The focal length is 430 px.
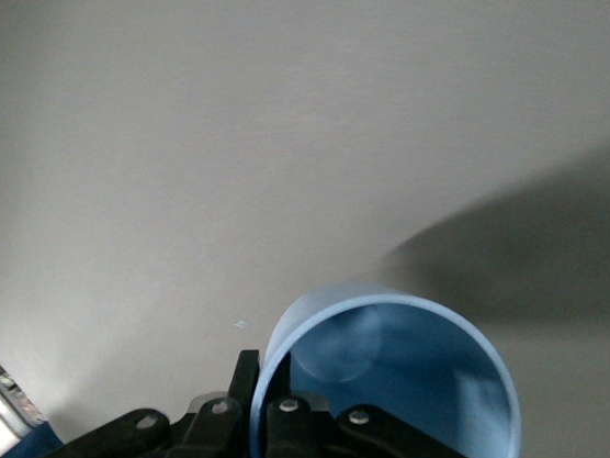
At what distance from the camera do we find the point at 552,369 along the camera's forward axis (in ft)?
0.724

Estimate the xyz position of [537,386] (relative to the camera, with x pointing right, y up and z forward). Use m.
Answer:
(0.125, -0.084, 0.230)

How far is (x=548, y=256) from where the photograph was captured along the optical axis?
19.8 centimetres

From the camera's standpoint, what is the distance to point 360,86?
21.0cm

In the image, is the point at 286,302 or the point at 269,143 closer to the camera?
the point at 269,143

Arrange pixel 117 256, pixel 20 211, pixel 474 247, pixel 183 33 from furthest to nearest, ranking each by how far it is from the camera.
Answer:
1. pixel 20 211
2. pixel 117 256
3. pixel 183 33
4. pixel 474 247

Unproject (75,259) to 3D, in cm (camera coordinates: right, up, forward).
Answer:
(-26.4, -3.5, 47.8)

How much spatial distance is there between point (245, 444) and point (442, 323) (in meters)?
0.083

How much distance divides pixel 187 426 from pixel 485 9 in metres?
0.183

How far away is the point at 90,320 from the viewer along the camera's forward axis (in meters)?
0.536

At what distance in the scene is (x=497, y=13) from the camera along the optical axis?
167 mm

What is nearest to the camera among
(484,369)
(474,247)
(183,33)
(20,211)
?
(484,369)

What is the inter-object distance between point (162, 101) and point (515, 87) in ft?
0.716

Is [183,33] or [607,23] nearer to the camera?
[607,23]

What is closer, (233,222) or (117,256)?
(233,222)

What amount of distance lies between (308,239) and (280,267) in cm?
3.8

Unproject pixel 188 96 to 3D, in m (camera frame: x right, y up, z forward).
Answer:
(-0.076, 0.086, 0.275)

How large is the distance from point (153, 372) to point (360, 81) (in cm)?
43.4

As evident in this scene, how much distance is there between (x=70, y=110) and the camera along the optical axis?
13.90 inches

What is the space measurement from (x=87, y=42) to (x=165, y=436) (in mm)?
299

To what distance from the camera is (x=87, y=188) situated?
0.395m

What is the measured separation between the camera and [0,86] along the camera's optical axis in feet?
1.304

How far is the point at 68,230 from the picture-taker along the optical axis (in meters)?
0.455
